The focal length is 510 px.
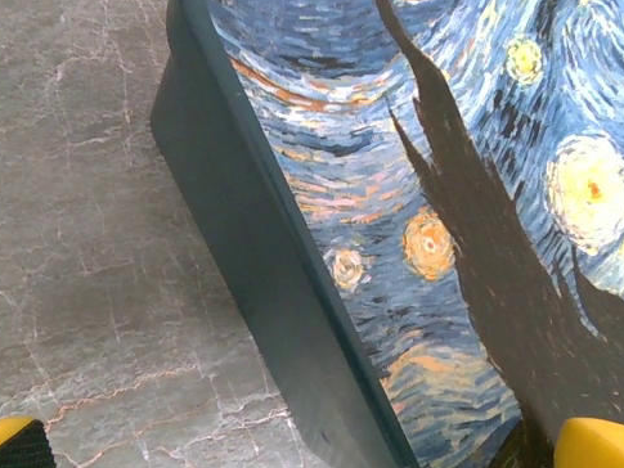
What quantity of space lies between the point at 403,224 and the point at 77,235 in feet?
0.300

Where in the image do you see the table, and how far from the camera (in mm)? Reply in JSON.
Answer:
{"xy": [30, 203], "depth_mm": 128}

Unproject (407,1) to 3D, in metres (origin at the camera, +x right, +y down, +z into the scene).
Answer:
(0.016, -0.039, 0.086)

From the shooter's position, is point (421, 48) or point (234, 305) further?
point (234, 305)

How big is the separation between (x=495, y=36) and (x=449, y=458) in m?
0.075

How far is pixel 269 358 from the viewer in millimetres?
138

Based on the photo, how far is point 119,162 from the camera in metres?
0.138

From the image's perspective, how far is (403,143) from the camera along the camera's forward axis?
0.277ft

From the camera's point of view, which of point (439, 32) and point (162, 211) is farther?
point (162, 211)

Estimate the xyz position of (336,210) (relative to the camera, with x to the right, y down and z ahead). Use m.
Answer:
(0.004, -0.004, 0.079)

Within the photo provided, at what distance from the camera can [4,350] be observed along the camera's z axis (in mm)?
123

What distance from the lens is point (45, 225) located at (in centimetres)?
12.9

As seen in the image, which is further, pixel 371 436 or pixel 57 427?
pixel 57 427

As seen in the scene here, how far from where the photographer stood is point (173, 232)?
5.59 inches

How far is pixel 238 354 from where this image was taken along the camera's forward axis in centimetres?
14.6

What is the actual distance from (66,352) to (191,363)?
0.108 ft

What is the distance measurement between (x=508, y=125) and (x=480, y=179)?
0.012 metres

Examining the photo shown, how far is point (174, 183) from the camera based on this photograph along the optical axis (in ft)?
0.469
